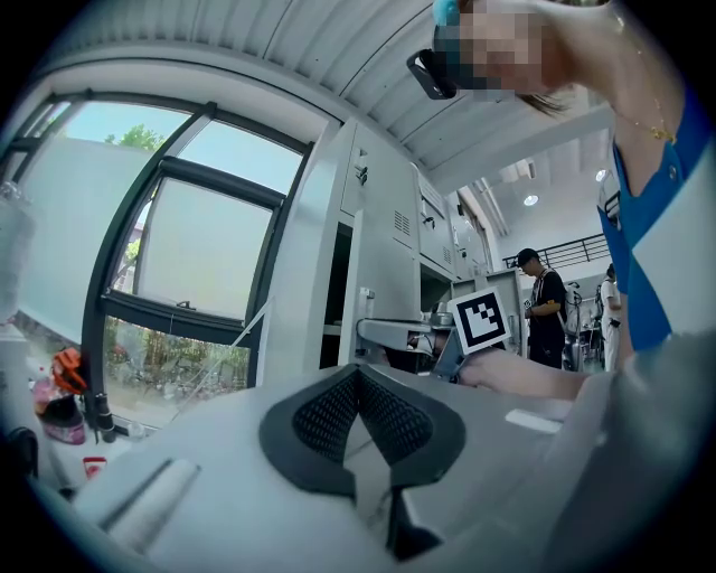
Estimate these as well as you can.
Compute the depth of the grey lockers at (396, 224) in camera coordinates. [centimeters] 47.2 cm, roughly.
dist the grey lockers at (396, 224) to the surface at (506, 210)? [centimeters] About 700.1 cm.
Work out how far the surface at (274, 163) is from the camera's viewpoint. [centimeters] It's roughly 105.7 cm from the lens.
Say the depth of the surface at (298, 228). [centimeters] Around 53.9 cm.
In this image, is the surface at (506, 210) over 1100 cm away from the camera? Nope
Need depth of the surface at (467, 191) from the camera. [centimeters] I'd say 392.6 cm.
